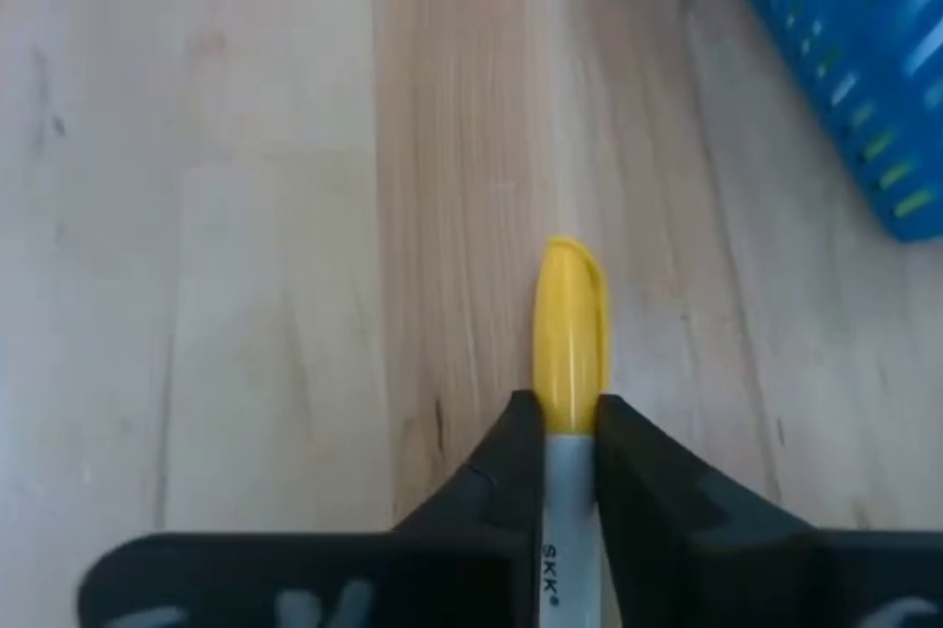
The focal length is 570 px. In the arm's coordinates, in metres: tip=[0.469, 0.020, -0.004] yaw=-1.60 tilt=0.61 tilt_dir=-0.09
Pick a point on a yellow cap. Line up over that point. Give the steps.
Yellow cap: pixel (568, 332)
Where the gripper would land: (567, 416)
Gap right in the picture ≈ 0.000 m
Gap up in the picture ≈ 0.015 m
Picture right, in the arm's axes = (cos(yaw), sin(yaw)) = (cos(-1.60), sin(-1.60)) = (-0.029, -1.000)
Picture up, in the arm's axes = (-sin(yaw), cos(yaw)) = (1.000, -0.029)
Move = gap right × picture right + gap up × picture up = 0.000 × (-0.029, -1.000) + 0.015 × (1.000, -0.029) = (0.015, 0.000) m
Target = tip + move = (0.469, 0.020) + (0.015, 0.000) = (0.484, 0.020) m
Distance to move = √(0.015² + 0.000²) = 0.015 m
Lined up to begin with (within 0.02 m)? 0.015 < 0.02, so yes
